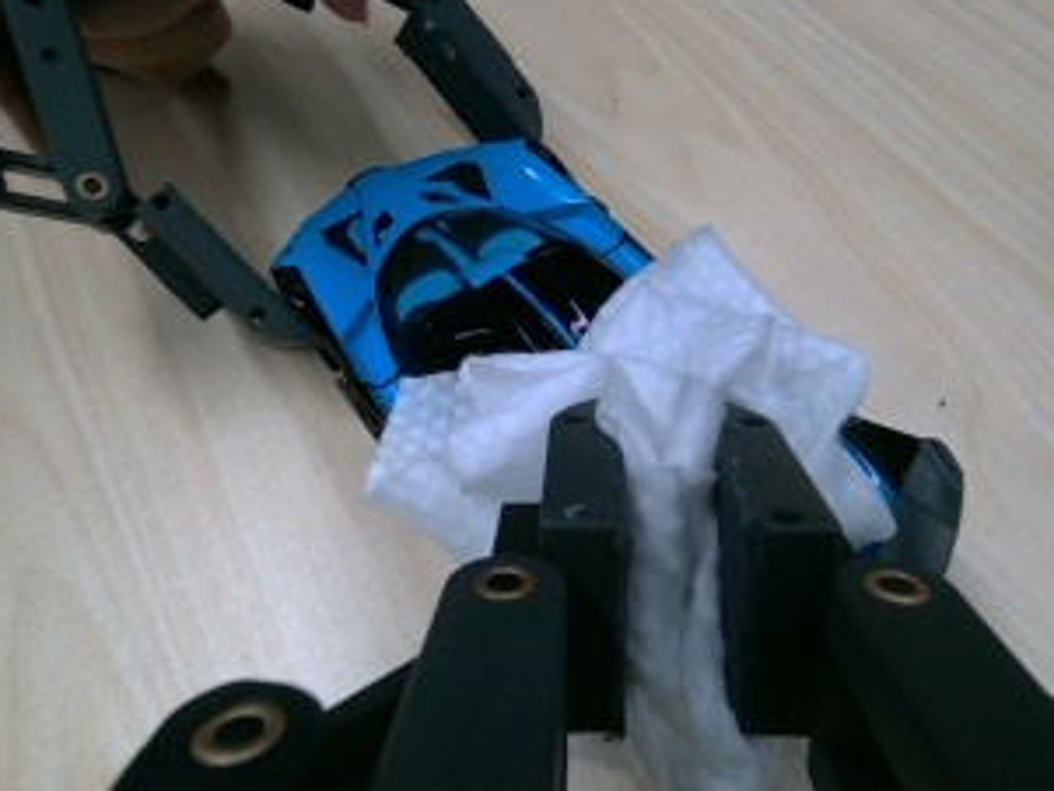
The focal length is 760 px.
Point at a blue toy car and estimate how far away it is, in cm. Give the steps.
Pixel: (460, 260)
Opposite edges: (315, 327), (597, 203)
Size in the image = √((597 - 315)² + (327 - 203)²) = 308 px
Actual size ≈ 6.6 cm
Depth = focal length · actual size / size in the image = 760 · 6.6 / 308 = 16.3 cm
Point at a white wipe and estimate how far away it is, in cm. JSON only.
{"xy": [691, 344], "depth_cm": 10.2}
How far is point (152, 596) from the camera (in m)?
0.145
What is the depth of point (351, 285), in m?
0.159
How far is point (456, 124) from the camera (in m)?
0.216
